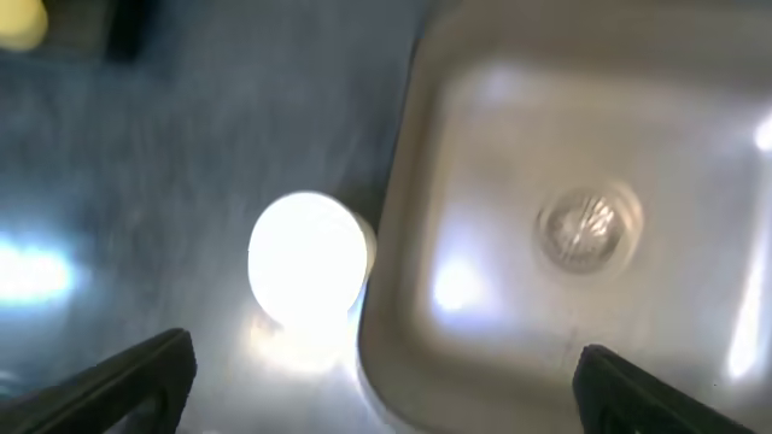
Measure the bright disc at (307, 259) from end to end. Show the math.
Physical size ≈ 8.2 cm
Edges: (276, 322), (337, 200)
Size in pixels = √((337 - 276)² + (322 - 200)²) = 136 px
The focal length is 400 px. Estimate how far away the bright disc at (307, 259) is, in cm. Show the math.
Distance = focal length × physical size / size in pixels = 400 × 8.2 / 136 = 24.1 cm
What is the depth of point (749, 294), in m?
0.279
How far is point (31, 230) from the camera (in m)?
0.364
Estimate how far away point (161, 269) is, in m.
0.343
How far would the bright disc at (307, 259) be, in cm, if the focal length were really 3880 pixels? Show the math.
Distance = focal length × physical size / size in pixels = 3880 × 8.2 / 136 = 233.9 cm
